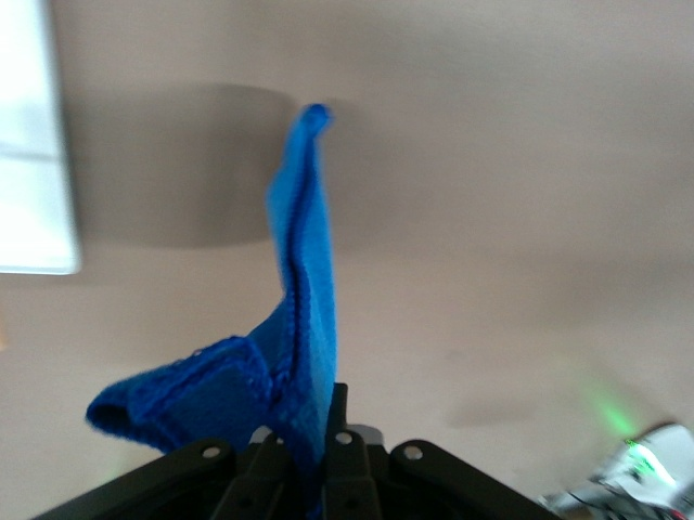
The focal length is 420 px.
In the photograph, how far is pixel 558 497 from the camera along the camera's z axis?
1024 mm

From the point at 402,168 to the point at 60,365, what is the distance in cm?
40.8

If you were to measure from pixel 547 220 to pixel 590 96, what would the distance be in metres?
0.141

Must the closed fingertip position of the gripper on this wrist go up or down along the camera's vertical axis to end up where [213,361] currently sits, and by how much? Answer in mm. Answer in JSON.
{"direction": "up", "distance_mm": 20}

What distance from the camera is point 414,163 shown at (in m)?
0.411

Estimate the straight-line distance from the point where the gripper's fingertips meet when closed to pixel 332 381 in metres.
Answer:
0.018

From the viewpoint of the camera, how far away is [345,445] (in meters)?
0.115

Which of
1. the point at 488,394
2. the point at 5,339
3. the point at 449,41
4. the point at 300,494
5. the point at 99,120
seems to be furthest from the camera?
the point at 488,394

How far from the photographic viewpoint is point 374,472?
0.107m

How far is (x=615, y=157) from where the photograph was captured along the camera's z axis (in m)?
0.472

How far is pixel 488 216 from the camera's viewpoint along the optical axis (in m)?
0.471

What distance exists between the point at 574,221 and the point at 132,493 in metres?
0.537

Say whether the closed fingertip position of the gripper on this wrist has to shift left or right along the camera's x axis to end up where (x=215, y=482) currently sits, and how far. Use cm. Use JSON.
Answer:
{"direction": "left", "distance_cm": 2.4}

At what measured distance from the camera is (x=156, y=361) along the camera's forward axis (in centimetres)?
46.6

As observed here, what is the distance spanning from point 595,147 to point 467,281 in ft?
0.668

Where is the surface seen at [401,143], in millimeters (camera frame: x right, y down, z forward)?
(48, -114, 395)

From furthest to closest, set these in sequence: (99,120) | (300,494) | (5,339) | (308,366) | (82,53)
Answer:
(5,339) → (99,120) → (82,53) → (308,366) → (300,494)

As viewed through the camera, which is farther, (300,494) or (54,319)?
(54,319)

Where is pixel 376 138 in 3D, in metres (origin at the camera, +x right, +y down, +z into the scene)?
(0.024, -0.116, 0.386)

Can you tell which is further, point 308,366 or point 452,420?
point 452,420

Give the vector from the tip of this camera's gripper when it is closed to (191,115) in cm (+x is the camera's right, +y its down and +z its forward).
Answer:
(-11.7, -18.2, 17.0)

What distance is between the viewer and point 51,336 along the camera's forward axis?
414 millimetres

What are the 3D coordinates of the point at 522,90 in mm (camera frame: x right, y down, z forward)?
(163, -166, 396)

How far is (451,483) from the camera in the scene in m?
0.097

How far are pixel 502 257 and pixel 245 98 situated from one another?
34.6 cm

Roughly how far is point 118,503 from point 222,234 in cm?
32.9
